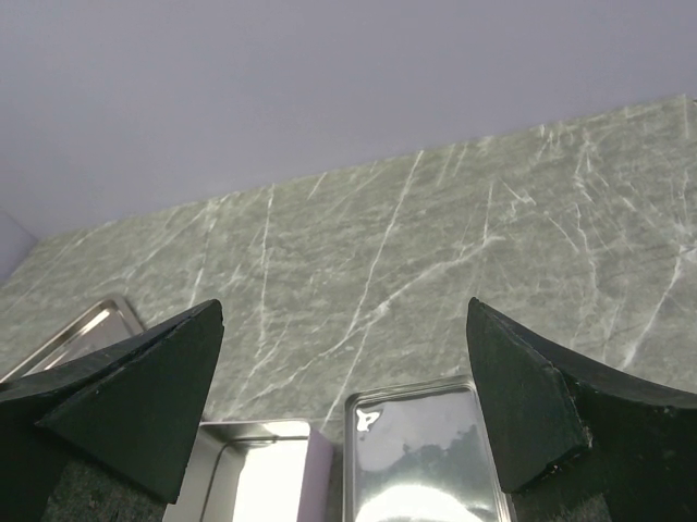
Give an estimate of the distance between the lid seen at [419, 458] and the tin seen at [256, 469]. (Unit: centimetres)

around 14.7 cm

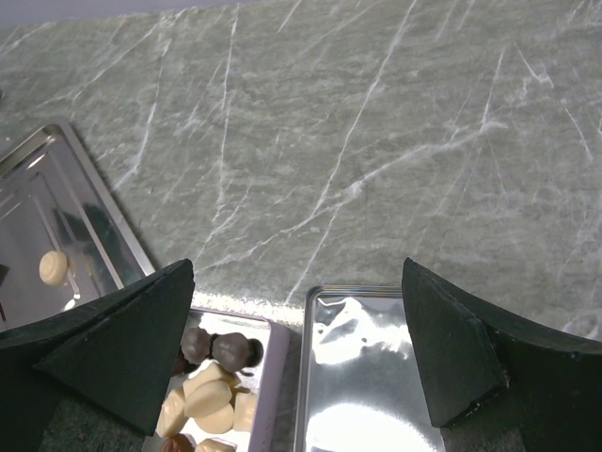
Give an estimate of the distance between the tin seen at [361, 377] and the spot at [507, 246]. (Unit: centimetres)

around 16.0 cm

